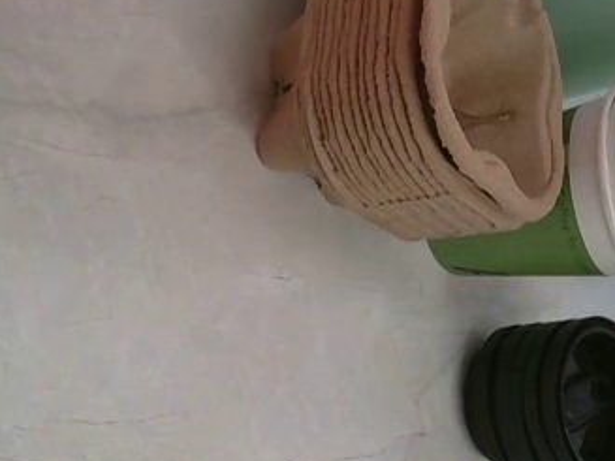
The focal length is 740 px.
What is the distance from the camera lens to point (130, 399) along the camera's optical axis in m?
0.248

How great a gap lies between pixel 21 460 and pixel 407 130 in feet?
0.520

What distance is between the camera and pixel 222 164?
11.68 inches

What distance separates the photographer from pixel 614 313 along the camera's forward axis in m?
0.601

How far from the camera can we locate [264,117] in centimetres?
31.9

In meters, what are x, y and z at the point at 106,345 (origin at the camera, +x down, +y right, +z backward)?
(0.039, -0.068, -0.244)

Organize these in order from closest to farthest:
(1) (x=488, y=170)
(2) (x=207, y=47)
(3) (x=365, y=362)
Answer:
(1) (x=488, y=170)
(2) (x=207, y=47)
(3) (x=365, y=362)

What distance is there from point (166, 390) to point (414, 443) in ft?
0.527

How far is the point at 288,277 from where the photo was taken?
317 millimetres

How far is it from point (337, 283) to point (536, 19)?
141mm

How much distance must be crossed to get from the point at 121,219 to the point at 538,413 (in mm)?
234

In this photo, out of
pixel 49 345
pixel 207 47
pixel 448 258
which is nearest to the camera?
pixel 49 345

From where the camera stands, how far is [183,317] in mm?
271

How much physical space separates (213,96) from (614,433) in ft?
0.938

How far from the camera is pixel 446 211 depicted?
10.73 inches

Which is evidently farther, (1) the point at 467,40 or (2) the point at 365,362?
(2) the point at 365,362

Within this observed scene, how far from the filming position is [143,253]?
0.857ft

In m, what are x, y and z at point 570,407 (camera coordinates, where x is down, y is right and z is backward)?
(0.097, 0.144, -0.402)

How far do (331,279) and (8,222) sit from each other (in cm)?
15.5

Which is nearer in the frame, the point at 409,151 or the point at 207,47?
the point at 409,151

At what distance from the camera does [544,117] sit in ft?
1.008

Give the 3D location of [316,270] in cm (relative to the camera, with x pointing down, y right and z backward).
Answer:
(1.8, 0.4, -33.1)

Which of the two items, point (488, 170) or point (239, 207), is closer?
point (488, 170)
